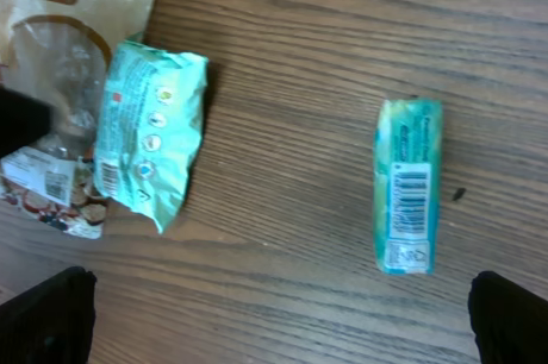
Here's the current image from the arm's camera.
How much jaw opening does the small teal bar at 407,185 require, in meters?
That'd be about 0.027 m.
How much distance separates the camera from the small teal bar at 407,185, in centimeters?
I'd estimate 16.0 cm.
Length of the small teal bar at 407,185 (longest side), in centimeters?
It's about 7.4 cm long.
